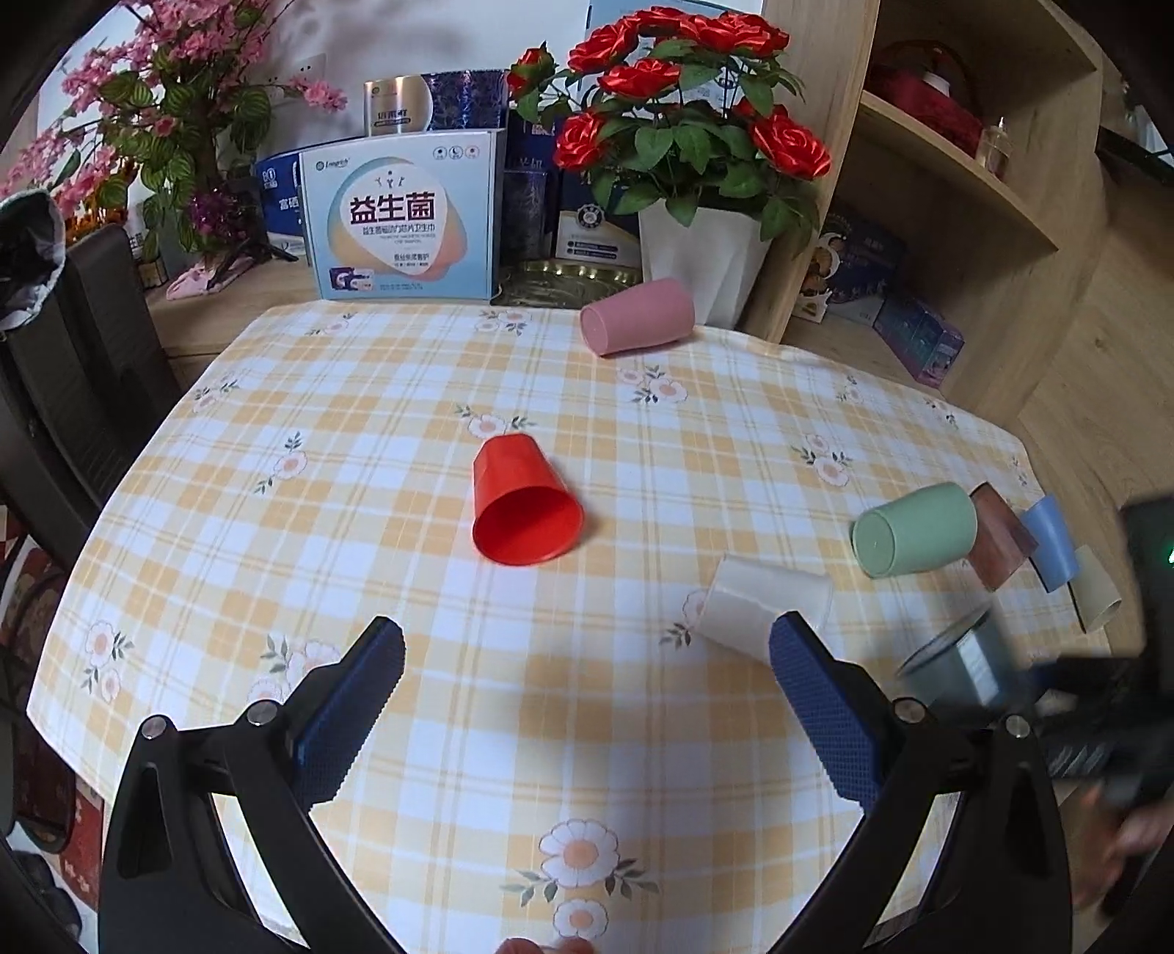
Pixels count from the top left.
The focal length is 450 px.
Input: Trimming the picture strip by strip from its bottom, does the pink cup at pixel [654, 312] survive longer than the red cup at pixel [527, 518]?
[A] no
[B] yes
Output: B
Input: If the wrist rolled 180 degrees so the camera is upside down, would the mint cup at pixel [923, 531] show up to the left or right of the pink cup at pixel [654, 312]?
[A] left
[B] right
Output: A
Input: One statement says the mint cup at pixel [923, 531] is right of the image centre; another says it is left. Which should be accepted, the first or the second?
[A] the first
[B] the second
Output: A
